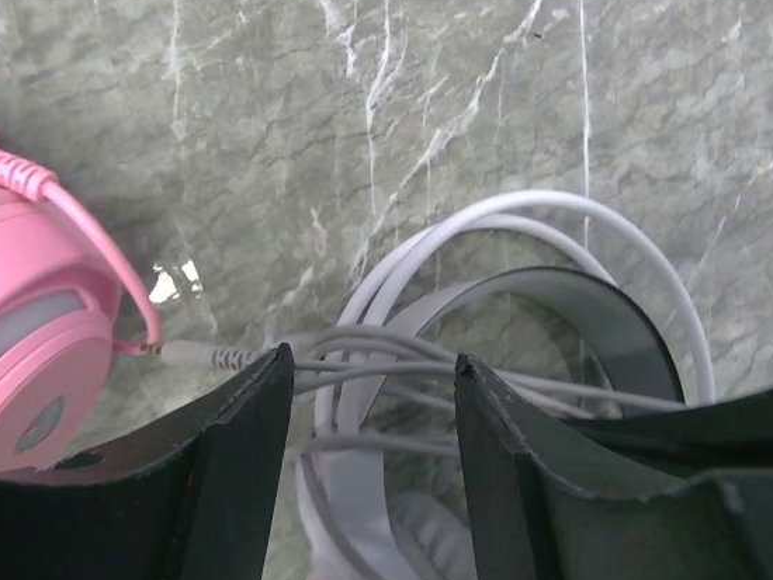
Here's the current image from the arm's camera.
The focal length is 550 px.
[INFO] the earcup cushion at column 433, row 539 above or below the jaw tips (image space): Below
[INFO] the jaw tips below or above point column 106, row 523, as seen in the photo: Above
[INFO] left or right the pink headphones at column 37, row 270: Left
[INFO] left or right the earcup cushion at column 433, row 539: Right
